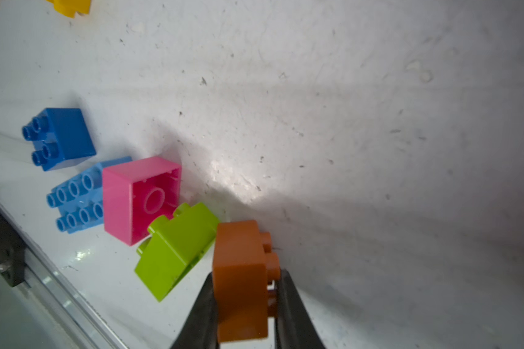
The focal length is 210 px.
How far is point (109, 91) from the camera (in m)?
0.124
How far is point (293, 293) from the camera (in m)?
0.073
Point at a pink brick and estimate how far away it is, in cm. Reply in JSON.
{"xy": [141, 183], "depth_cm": 9.2}
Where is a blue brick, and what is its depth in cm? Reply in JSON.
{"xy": [57, 132], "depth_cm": 12.5}
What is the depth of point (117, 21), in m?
0.111
